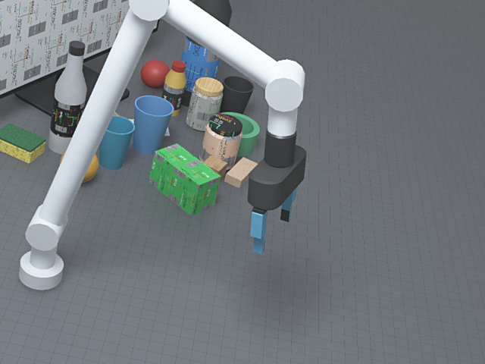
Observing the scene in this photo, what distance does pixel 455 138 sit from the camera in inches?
89.06

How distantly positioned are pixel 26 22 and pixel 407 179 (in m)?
0.889

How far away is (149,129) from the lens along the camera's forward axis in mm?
1849

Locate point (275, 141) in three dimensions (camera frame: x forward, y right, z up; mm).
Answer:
(1317, 47, 58)

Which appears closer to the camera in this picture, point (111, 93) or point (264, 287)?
point (111, 93)

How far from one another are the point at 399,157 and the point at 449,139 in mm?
198

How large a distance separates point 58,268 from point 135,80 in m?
0.744

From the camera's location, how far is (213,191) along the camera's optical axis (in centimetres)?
176.3

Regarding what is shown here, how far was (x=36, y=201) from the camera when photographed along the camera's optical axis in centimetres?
168.5

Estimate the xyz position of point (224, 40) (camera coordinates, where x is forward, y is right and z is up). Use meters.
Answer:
(1.243, -0.024, 0.192)

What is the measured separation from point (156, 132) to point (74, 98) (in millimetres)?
188

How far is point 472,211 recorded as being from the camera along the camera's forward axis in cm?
200.0

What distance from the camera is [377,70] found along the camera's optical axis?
8.147 feet

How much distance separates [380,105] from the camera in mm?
2314

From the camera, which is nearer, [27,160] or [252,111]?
[27,160]

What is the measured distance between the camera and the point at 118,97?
4.290ft

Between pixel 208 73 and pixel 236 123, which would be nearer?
pixel 236 123
